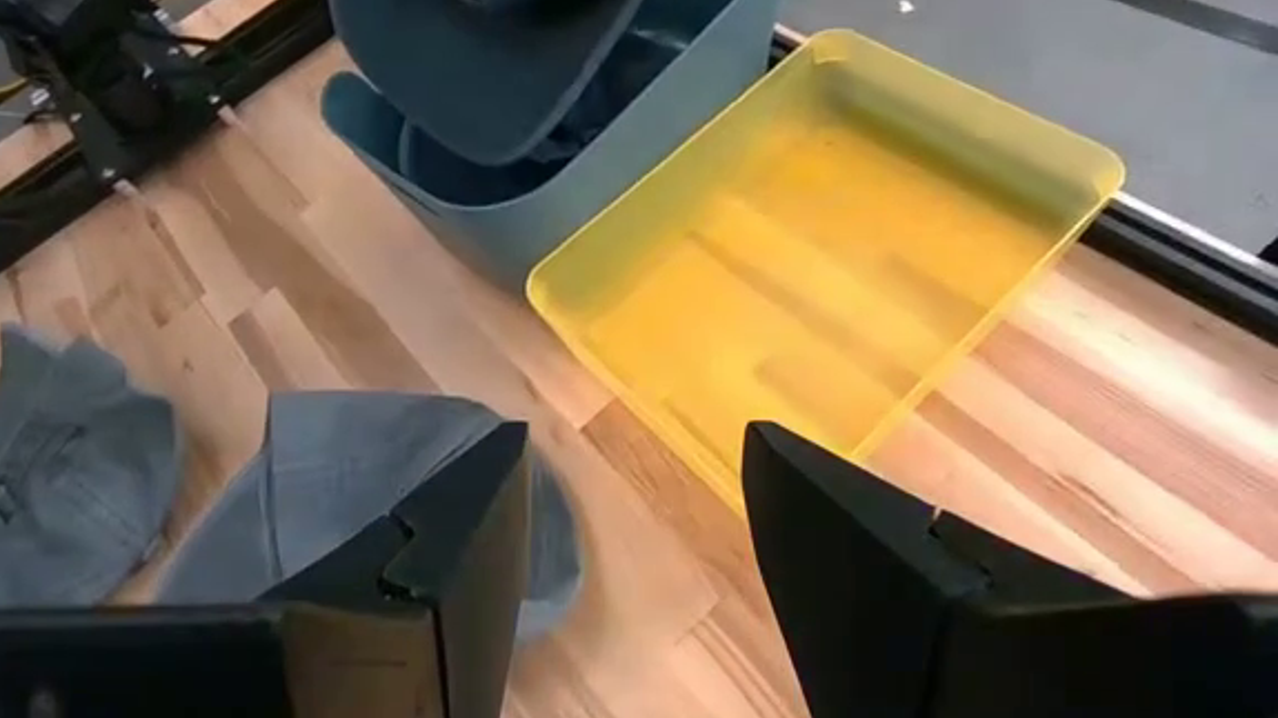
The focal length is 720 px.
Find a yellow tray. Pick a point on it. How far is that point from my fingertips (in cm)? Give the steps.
Where the fingertips would meet: pixel (650, 451), depth ≈ 10.9 cm
Yellow tray: pixel (832, 258), depth ≈ 43.0 cm
Ahead = object depth - fingertip depth = 43.0 - 10.9 = 32.1 cm
Right of the fingertips ≈ 14.0 cm
Down from the fingertips ≈ -6.1 cm
Distance = sqrt(ahead^2 + right^2 + down^2) = sqrt(32.1^2 + 14.0^2 + (-6.1)^2) = 35.5 cm
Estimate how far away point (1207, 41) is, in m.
1.521
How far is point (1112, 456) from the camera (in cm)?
34.2
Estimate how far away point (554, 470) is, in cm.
40.7
